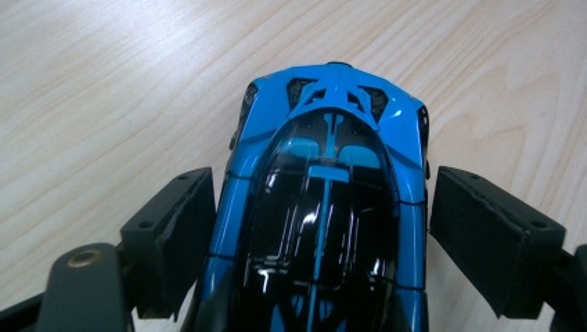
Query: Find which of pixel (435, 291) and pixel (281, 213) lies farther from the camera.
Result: pixel (435, 291)
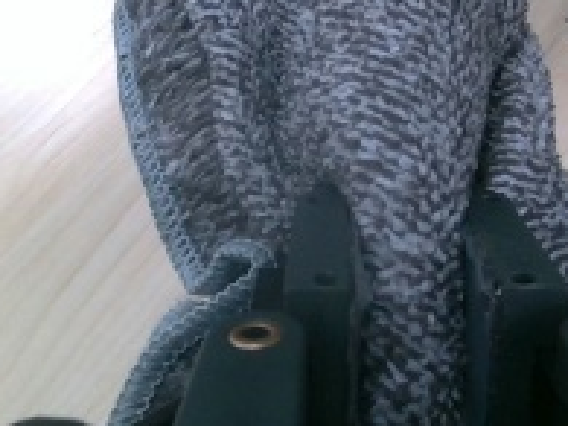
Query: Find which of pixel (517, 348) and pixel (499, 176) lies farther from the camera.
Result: pixel (499, 176)
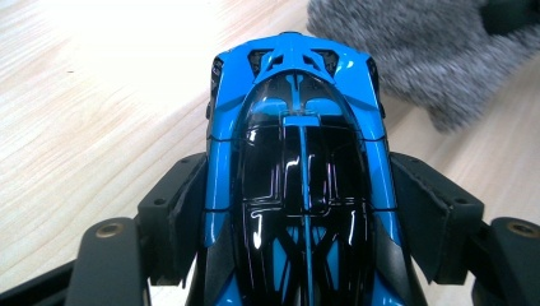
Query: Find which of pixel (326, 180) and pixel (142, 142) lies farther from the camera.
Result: pixel (142, 142)
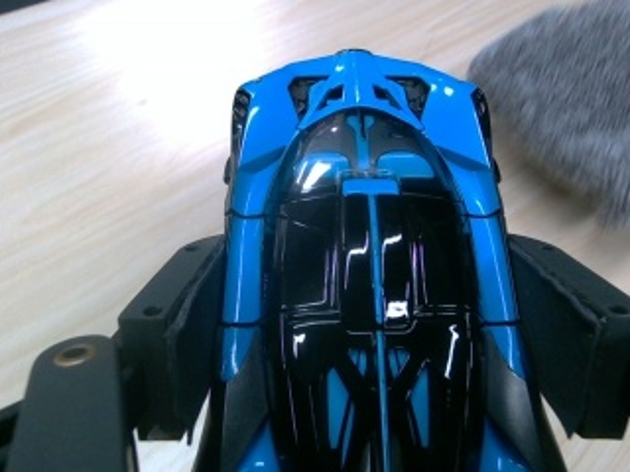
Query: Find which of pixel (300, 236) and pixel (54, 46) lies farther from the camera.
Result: pixel (54, 46)
